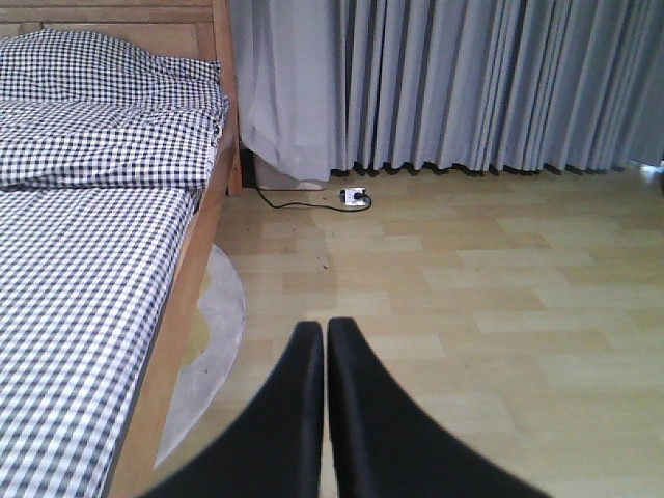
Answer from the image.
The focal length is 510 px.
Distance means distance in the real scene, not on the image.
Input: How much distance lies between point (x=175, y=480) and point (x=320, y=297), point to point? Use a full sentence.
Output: Taking depth into account, point (x=175, y=480) and point (x=320, y=297) are 1.63m apart.
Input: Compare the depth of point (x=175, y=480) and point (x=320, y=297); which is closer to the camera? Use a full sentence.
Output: Between point (x=175, y=480) and point (x=320, y=297), the one closer to the camera is point (x=175, y=480).
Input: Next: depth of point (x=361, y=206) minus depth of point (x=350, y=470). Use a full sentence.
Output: With point (x=350, y=470) set to zero depth, point (x=361, y=206) sits at 2.17m.
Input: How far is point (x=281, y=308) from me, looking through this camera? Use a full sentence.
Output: The distance between the camera and point (x=281, y=308) comes out to 1.62m.
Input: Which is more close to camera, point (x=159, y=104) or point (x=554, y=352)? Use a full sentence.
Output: Point (x=159, y=104) and point (x=554, y=352) differ in depth, and the closer of them is point (x=554, y=352).
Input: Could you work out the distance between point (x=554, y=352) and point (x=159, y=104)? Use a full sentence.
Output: distance from point (x=554, y=352) to point (x=159, y=104) is roughly 1.43m
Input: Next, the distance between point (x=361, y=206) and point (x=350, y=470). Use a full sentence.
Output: Measured in 3D, the distance from point (x=361, y=206) to point (x=350, y=470) is 2.18m.
